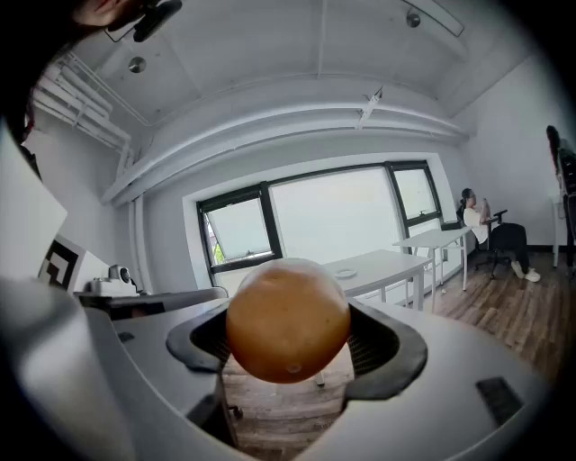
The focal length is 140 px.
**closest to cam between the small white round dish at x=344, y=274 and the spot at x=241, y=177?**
the small white round dish at x=344, y=274

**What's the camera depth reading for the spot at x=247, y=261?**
1.49 meters

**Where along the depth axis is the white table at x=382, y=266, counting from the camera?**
0.75 meters

